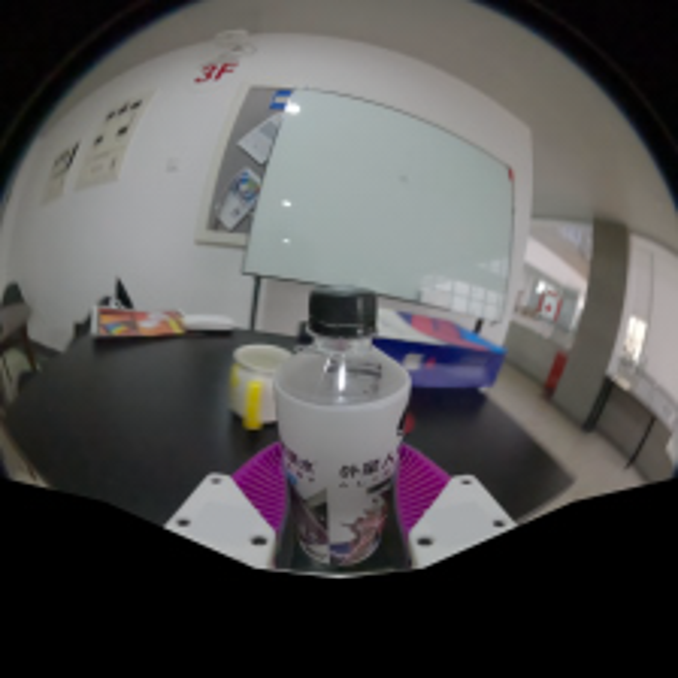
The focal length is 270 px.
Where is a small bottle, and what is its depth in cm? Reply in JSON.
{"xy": [340, 401], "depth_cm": 9.1}
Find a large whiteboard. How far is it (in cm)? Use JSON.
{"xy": [385, 201], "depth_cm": 94.4}
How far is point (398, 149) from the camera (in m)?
0.901
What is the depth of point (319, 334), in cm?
10.5
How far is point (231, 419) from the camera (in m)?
0.334
